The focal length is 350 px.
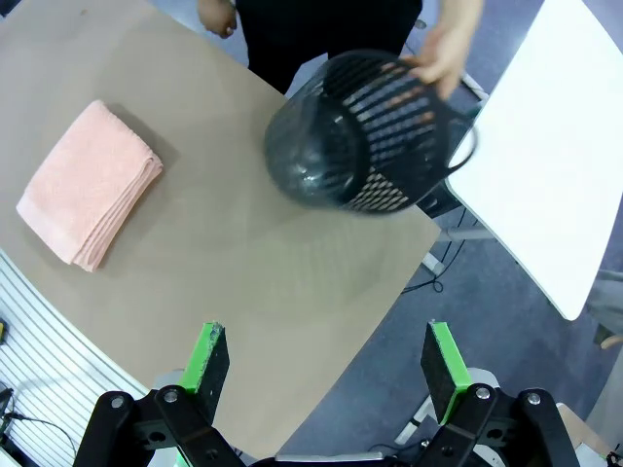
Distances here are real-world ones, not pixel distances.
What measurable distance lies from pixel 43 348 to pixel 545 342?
2.480 metres

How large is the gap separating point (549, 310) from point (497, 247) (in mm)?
624

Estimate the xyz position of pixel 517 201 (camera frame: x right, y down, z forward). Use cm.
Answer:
(49.5, -9.2, 75.0)

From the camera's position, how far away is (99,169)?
51.9 cm

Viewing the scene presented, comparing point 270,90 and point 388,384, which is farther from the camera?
point 388,384

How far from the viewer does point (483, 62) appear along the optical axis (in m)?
1.784

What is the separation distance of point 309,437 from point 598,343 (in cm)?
223.4

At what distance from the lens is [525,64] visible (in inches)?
30.60

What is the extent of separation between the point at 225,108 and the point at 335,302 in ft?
1.379

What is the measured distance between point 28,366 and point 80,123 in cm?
63.1

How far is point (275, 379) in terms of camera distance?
24.51 inches

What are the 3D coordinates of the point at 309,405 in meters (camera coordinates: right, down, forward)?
(-0.007, 0.321, 0.632)

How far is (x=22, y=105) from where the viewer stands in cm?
53.5

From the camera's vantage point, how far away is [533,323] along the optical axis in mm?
1813

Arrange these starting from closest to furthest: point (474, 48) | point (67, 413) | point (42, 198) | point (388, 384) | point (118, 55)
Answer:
point (42, 198) → point (118, 55) → point (67, 413) → point (388, 384) → point (474, 48)

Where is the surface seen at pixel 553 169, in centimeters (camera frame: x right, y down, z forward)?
(64.7, -18.8, 77.9)

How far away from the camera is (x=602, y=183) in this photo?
827 mm

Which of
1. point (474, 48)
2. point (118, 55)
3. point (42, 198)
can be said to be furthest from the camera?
point (474, 48)

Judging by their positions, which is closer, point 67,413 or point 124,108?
point 124,108

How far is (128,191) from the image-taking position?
1.759ft

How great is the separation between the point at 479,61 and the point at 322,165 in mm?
1776

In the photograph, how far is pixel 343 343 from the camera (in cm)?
64.9

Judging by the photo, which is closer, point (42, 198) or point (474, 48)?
point (42, 198)
